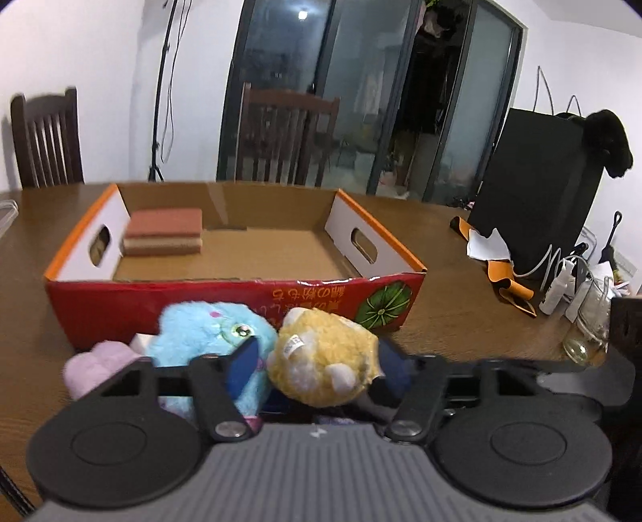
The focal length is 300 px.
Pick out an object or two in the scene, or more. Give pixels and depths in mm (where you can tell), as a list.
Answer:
- brown sponge block [165, 230]: 311 mm
- lilac plush [100, 361]: 146 mm
- red cardboard box [240, 297]: 205 mm
- blue plush [208, 333]: 166 mm
- glass jar [590, 321]
- black bag [534, 192]: 462 mm

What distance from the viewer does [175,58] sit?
1.263 m

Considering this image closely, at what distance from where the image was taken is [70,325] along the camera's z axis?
16.8 cm

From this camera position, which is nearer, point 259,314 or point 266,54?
point 259,314

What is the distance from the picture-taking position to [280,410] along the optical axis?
0.186 meters

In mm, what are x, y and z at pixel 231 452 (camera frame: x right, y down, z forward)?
(-18, 37, 51)

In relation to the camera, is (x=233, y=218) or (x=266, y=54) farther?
(x=266, y=54)

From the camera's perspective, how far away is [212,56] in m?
1.341

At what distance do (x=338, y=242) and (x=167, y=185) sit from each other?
0.248 m

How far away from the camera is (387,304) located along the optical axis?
0.264 meters

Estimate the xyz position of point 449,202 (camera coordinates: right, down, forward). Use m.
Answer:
(1.193, -0.605, 2.541)

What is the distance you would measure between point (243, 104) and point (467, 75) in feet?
6.379

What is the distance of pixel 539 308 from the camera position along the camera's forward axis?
15.61 inches

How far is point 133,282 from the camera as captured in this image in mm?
174

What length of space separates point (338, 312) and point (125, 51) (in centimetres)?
173.2

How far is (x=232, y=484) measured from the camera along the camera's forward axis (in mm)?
42

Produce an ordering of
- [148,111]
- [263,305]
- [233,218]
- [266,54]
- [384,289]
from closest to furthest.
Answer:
[263,305]
[384,289]
[233,218]
[148,111]
[266,54]

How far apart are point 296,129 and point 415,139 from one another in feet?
5.636
